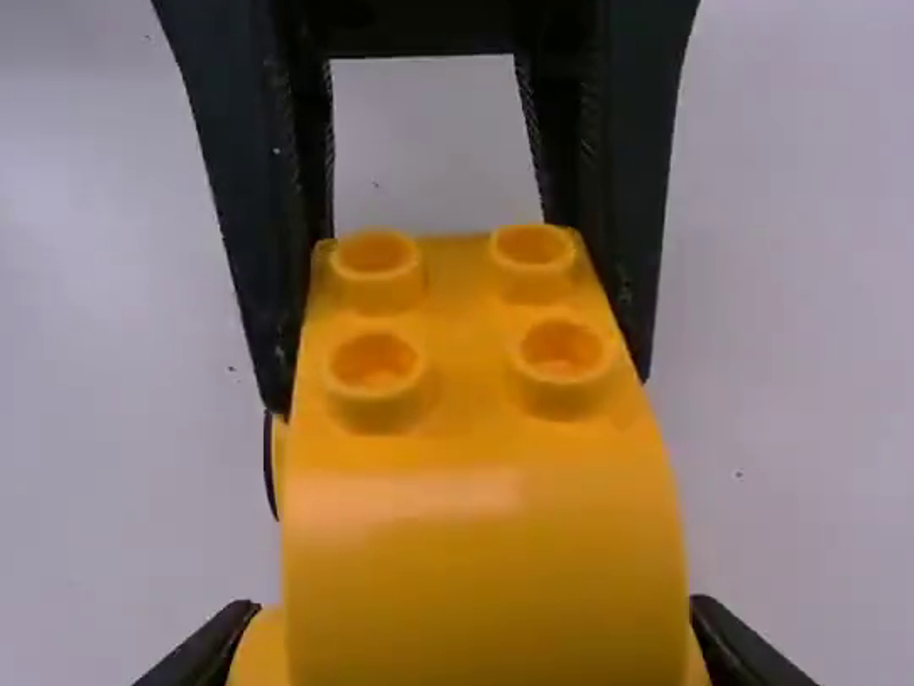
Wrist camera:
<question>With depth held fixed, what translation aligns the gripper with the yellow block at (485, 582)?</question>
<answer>right by 0.000 m, then up by 0.035 m</answer>
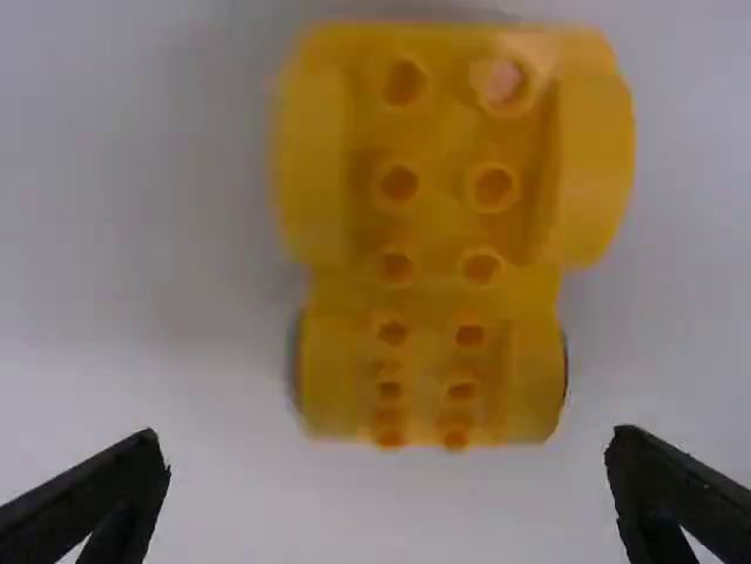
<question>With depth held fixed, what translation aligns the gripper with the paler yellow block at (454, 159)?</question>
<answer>right by 0.012 m, then up by 0.057 m</answer>
